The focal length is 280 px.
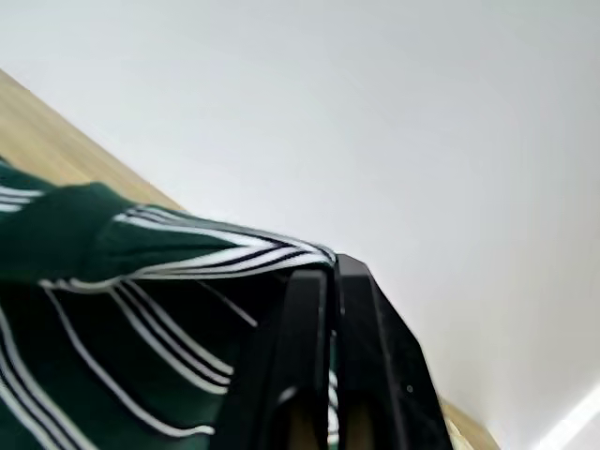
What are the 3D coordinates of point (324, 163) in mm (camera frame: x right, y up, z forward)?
(36, 136, 511)

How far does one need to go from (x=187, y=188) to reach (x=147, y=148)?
105 millimetres

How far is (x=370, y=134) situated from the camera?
490 mm

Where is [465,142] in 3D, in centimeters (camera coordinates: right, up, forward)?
(26.8, 16.2, 47.6)

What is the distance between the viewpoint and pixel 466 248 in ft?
1.74

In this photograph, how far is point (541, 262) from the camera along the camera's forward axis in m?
0.52

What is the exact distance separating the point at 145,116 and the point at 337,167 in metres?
0.37

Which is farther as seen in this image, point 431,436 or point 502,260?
point 502,260

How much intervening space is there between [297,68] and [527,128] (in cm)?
38.7

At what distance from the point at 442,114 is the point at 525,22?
15.9 centimetres

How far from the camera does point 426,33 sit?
0.44 metres

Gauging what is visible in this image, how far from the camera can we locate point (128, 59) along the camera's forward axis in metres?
0.51

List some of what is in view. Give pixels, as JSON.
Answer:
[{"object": "striped T-shirt", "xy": [102, 280]}]

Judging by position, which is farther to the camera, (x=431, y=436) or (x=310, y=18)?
(x=310, y=18)

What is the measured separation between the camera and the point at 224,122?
1.686ft

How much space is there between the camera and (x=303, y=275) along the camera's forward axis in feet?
0.24

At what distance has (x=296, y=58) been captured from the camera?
47.6cm
